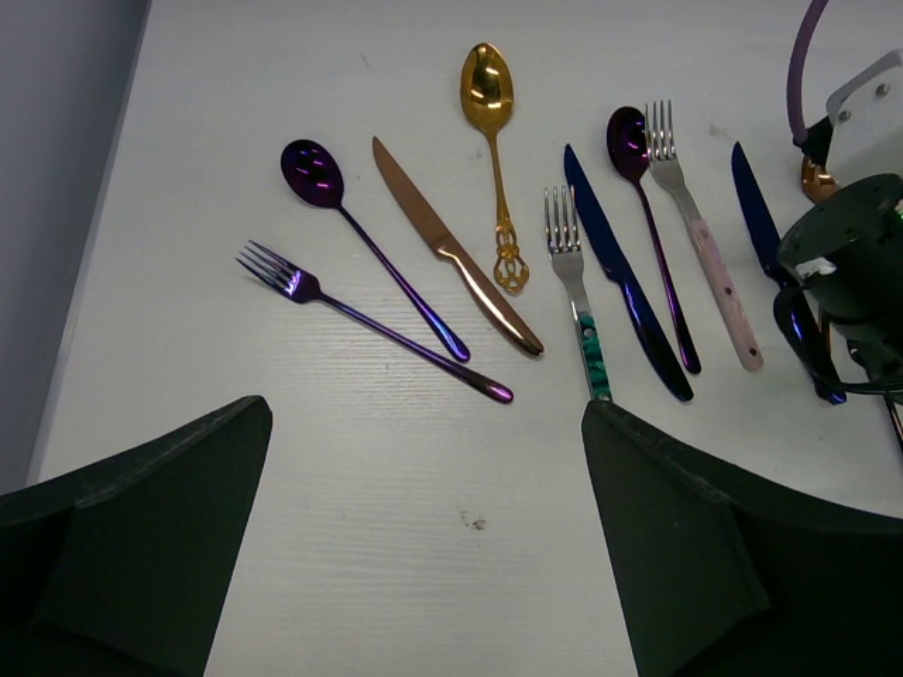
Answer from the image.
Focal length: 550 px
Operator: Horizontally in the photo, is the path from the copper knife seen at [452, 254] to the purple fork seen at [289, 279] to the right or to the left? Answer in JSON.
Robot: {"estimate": "left"}
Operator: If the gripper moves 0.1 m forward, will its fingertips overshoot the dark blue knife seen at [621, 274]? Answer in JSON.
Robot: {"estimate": false}
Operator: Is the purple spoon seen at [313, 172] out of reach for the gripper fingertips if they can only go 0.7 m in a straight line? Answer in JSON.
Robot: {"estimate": false}
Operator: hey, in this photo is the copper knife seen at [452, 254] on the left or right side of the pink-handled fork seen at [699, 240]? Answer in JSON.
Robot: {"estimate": "left"}
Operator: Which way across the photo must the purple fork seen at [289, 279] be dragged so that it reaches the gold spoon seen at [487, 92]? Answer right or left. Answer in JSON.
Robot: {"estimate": "right"}
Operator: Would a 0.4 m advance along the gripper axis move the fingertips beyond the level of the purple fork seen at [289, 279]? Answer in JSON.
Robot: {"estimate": true}
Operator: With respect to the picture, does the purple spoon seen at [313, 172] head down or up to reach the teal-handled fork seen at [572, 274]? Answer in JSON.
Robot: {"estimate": "down"}
